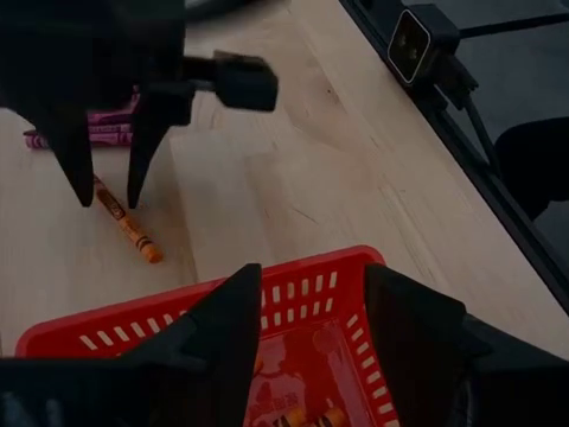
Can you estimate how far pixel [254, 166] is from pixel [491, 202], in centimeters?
16.6 centimeters
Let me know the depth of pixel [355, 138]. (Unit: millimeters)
293 millimeters
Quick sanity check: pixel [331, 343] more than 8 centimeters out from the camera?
yes
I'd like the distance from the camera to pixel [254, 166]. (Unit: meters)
0.275 meters
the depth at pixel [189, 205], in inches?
10.0 inches
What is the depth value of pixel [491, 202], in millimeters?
263 millimeters
